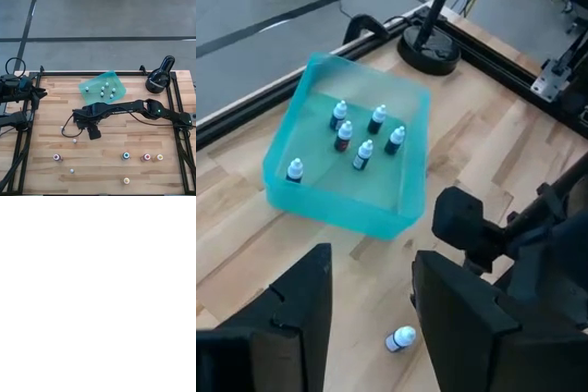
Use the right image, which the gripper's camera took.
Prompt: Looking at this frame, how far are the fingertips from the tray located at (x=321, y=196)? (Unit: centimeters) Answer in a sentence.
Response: The gap from the gripper tips to the tray located at (x=321, y=196) is around 25.9 centimeters.

